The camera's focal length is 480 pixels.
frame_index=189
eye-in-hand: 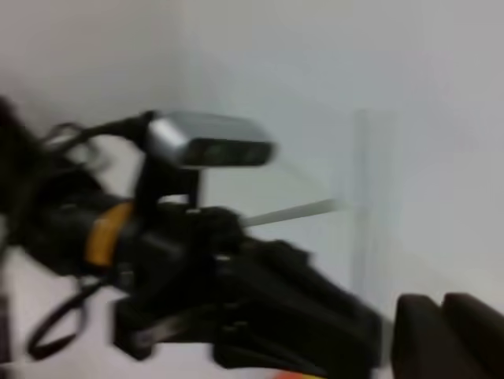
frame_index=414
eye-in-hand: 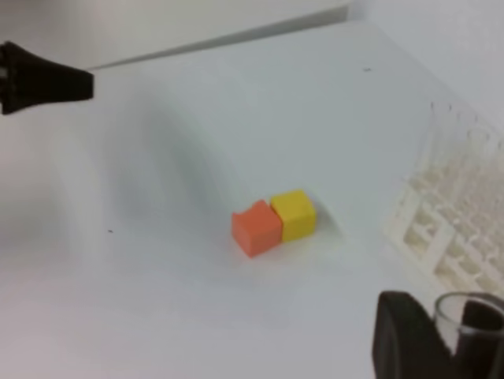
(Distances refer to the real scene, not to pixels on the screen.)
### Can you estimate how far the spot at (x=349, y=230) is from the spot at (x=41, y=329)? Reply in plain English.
Measured in 3D, the distance from the spot at (x=41, y=329) to the spot at (x=349, y=230) is 29.2 centimetres.

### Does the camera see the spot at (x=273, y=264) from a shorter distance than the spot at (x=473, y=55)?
Yes

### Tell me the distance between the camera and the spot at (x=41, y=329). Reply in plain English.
The camera's distance to the spot at (x=41, y=329) comes out to 40.0 centimetres.

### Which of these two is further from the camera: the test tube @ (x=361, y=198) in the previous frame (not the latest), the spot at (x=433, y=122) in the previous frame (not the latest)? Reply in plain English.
Measured from the camera, the farther of the test tube @ (x=361, y=198) in the previous frame (not the latest) and the spot at (x=433, y=122) in the previous frame (not the latest) is the test tube @ (x=361, y=198) in the previous frame (not the latest).

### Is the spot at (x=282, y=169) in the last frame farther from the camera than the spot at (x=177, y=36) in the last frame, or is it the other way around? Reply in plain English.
Of the pair the spot at (x=282, y=169) in the last frame and the spot at (x=177, y=36) in the last frame, the one farther out is the spot at (x=177, y=36) in the last frame.

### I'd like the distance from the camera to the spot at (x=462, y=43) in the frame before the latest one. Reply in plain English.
Seen from the camera, the spot at (x=462, y=43) in the frame before the latest one lies at a depth of 60.9 centimetres.

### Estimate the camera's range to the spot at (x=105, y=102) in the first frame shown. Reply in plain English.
From the lens, the spot at (x=105, y=102) in the first frame shown is about 128.1 centimetres away.

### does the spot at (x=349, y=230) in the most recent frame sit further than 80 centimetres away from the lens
No

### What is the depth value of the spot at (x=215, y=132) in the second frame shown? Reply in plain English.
The spot at (x=215, y=132) in the second frame shown appears at a camera distance of 56.7 centimetres.

